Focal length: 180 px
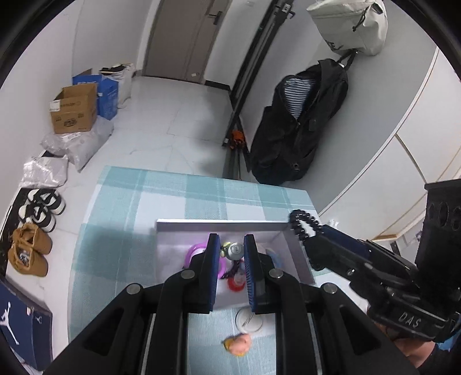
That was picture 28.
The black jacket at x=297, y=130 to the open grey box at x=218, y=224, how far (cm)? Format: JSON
{"answer_cm": 39.5}
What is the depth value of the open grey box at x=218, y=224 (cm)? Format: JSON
{"answer_cm": 20.5}
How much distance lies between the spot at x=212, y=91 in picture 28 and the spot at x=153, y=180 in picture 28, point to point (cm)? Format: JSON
{"answer_cm": 208.7}
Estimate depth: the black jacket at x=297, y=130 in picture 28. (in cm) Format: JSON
{"answer_cm": 46.0}
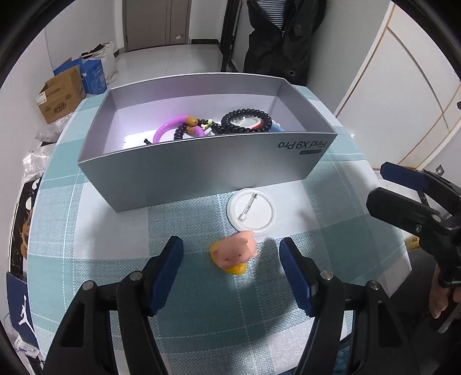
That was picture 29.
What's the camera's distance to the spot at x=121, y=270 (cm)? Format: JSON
{"answer_cm": 10.4}
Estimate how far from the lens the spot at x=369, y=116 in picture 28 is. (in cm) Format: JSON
{"answer_cm": 32.1}
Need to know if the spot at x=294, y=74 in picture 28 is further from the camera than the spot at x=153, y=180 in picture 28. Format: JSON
{"answer": true}
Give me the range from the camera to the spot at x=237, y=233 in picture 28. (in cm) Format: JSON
{"answer_cm": 23.3}
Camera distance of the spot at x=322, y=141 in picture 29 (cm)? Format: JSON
{"answer_cm": 11.9}
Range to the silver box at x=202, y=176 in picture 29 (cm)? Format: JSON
{"answer_cm": 11.9}
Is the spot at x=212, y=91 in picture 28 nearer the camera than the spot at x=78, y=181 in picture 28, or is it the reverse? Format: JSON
{"answer": "spot at x=78, y=181 in picture 28"}
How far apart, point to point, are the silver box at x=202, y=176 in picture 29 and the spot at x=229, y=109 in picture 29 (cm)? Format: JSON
{"answer_cm": 10.5}
